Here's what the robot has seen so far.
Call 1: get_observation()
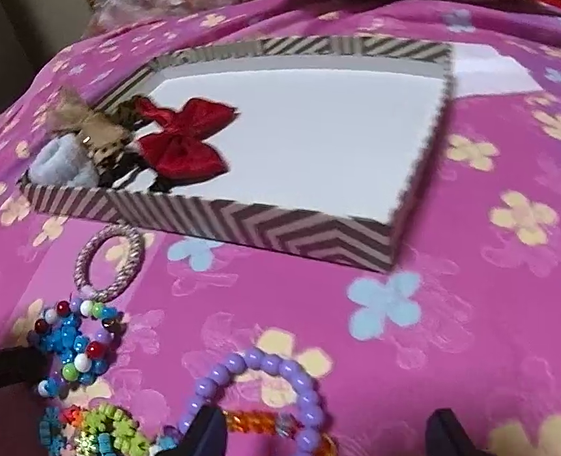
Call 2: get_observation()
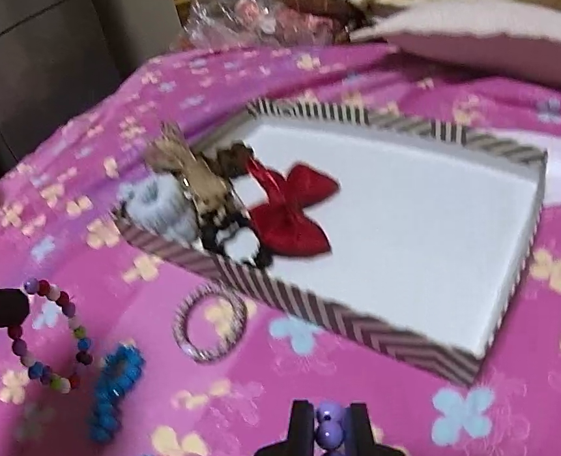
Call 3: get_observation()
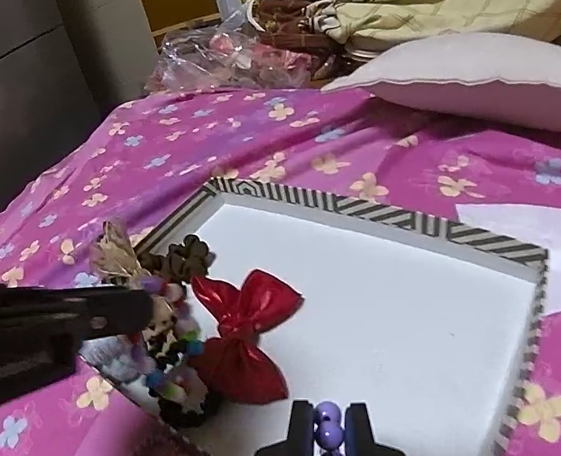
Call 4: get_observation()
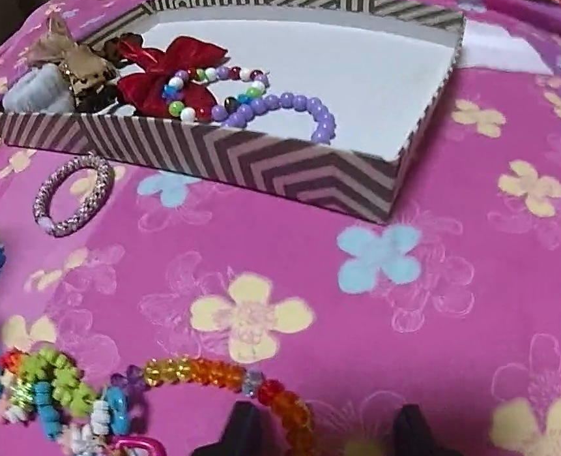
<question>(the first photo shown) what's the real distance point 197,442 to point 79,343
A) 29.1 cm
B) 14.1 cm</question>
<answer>B</answer>
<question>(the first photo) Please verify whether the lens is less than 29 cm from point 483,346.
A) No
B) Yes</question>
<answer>B</answer>
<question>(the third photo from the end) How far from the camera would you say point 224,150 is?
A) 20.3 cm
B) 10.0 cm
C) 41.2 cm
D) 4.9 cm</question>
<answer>C</answer>
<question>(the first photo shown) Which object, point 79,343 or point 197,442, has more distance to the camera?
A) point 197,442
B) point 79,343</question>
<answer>B</answer>
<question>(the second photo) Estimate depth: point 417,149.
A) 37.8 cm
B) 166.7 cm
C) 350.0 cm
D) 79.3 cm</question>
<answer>A</answer>
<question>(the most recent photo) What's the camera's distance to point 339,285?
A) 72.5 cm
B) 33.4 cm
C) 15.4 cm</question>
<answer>C</answer>
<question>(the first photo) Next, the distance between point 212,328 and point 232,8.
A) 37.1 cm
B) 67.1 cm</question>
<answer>B</answer>
